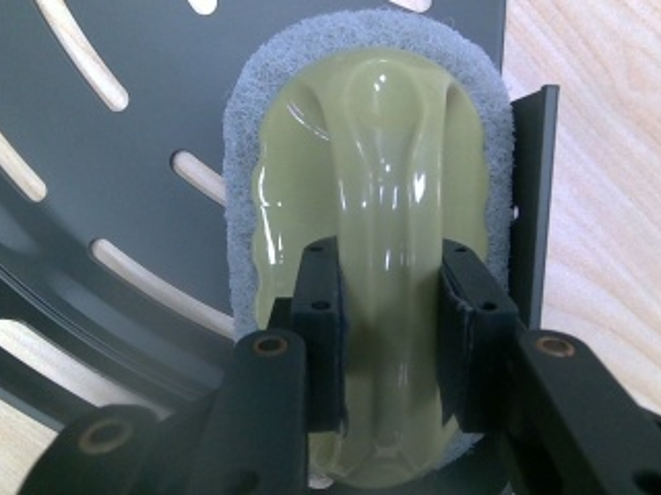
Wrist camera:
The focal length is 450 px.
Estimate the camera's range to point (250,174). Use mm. 118 mm
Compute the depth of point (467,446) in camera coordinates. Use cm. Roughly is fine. 13 cm
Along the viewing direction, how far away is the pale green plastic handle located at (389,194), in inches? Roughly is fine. 3 in
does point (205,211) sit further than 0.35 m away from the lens no
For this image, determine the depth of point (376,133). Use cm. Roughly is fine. 9 cm
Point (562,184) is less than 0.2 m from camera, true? yes
